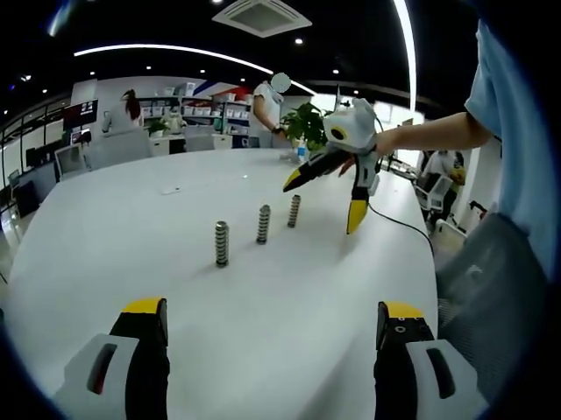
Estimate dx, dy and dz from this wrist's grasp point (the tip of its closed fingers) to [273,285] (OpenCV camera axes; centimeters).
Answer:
(-0.7, 1.9, 8.5)

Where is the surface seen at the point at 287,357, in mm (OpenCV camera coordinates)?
(9, 119, 124)

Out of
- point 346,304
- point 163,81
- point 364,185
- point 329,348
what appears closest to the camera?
point 329,348

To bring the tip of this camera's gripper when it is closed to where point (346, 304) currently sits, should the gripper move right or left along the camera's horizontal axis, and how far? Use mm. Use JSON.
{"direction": "right", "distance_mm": 77}

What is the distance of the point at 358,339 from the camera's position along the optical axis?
0.14 m

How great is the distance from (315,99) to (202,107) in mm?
3735

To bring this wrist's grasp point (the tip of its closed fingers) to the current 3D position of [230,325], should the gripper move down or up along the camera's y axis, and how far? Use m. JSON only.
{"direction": "down", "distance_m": 0.041}

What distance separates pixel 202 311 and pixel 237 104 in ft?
20.72

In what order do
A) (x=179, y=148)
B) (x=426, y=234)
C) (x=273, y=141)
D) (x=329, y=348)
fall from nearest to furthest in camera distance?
(x=329, y=348)
(x=426, y=234)
(x=273, y=141)
(x=179, y=148)

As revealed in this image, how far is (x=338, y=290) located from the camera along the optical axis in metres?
0.20

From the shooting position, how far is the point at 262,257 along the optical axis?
24.3cm

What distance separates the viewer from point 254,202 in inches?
16.10

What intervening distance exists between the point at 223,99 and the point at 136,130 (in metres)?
3.43

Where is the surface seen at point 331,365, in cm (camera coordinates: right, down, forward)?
(4.8, 12.8, 11.7)

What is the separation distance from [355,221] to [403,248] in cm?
14.2

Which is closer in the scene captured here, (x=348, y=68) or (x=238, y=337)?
(x=238, y=337)

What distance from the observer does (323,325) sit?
0.514 ft

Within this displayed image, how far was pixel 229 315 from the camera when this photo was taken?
0.513ft

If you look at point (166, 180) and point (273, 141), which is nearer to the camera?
point (166, 180)

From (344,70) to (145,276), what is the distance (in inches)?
214.50

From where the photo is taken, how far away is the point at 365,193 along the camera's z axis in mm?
273

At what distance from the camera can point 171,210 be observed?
32.4 cm

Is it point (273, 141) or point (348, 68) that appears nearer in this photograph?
point (273, 141)

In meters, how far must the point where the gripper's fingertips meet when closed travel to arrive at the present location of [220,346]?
0.07

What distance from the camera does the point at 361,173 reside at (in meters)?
0.26

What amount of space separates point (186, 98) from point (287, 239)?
6.19m

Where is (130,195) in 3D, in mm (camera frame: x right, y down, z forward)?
(-368, -55, 358)
